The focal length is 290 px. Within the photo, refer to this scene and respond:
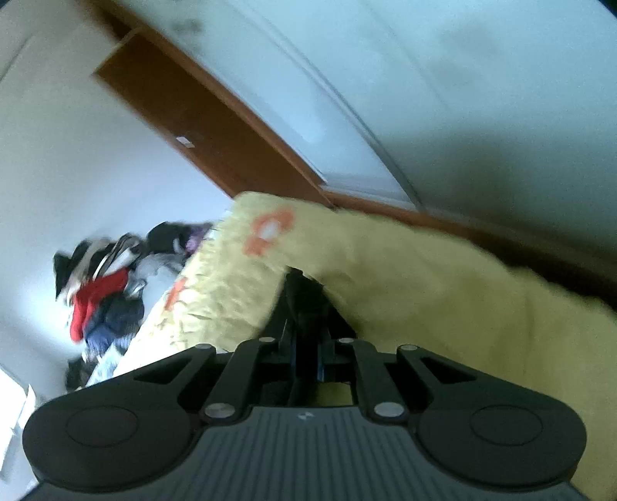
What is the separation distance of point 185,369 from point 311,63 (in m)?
0.688

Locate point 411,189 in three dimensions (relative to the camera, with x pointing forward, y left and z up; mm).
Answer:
(750, -280, 201)

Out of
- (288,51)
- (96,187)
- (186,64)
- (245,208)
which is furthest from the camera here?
(96,187)

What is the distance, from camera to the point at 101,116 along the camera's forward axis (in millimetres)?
1699

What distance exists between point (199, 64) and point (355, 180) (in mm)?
926

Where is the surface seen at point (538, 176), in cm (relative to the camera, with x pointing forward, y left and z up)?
(33.9, -36.3, 13.5)

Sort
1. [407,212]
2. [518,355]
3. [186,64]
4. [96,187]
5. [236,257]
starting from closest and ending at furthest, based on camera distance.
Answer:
[518,355], [236,257], [407,212], [186,64], [96,187]

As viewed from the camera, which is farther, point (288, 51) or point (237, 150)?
point (237, 150)

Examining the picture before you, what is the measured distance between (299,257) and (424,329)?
138 mm

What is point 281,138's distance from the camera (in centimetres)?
127.9

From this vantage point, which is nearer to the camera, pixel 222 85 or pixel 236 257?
pixel 236 257

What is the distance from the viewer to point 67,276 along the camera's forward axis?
1538mm

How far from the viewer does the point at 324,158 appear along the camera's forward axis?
1102 mm

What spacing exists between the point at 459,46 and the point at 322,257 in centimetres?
34.2

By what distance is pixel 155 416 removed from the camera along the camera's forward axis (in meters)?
0.050

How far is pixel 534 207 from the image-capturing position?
0.401 meters

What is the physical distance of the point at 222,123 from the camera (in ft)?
6.603

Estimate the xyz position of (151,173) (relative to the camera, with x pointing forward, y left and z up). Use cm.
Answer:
(198.1, 124.8, 69.8)

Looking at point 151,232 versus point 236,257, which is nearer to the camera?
point 236,257

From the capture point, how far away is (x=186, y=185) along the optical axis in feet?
6.910

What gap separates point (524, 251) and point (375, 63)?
487mm

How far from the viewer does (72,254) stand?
1813 mm

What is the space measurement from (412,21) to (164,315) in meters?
0.623
